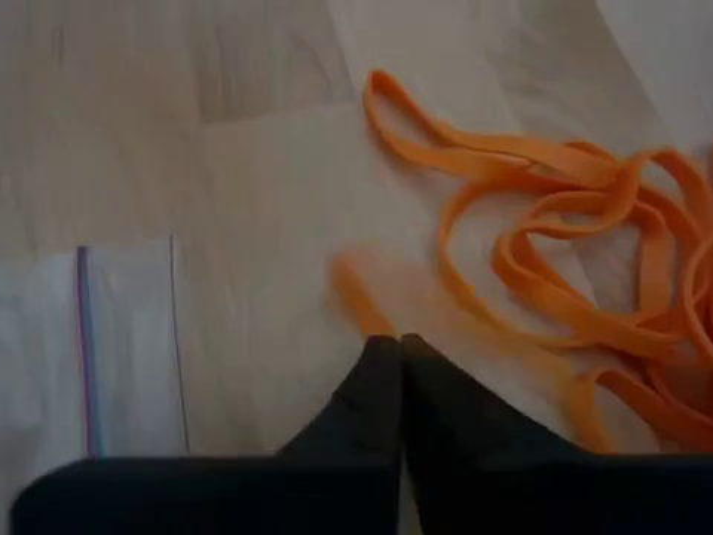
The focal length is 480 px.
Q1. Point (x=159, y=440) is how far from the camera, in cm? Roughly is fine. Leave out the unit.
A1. 9

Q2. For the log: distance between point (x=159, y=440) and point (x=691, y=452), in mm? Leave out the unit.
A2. 113

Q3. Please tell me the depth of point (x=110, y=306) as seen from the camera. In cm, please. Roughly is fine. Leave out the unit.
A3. 10

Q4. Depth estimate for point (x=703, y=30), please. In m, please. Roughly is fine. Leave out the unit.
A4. 0.15

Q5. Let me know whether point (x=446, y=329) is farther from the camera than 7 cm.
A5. Yes.

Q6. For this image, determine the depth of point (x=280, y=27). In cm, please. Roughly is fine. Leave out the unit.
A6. 13

